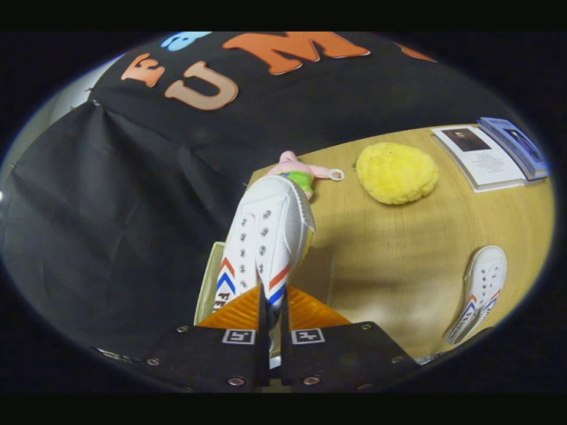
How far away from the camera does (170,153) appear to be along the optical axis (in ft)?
2.546

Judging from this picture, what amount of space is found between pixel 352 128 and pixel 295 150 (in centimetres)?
26.3

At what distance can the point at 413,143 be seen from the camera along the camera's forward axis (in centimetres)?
39.0

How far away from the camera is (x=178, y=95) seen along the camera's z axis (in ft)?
1.761

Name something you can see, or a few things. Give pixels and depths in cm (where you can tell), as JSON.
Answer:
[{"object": "table", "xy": [393, 254], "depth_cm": 30.7}, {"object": "white shoe", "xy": [267, 236]}]

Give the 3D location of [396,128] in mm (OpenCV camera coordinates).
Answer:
(391, -332, 525)

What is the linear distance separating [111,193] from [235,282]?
0.826 metres

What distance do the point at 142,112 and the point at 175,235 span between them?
723 millimetres

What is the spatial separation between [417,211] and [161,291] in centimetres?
104.5

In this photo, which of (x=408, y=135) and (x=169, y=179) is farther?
(x=169, y=179)

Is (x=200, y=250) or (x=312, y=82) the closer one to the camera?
(x=312, y=82)

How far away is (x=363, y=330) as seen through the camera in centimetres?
6.4

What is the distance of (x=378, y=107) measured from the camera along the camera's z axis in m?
0.479

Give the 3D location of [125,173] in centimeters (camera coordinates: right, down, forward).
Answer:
(-68.3, -20.5, 62.2)

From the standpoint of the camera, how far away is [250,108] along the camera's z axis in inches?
23.43

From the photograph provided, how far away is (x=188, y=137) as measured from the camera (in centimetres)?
76.3

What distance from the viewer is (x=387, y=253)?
31.6 centimetres

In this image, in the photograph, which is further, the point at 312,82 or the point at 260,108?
the point at 260,108
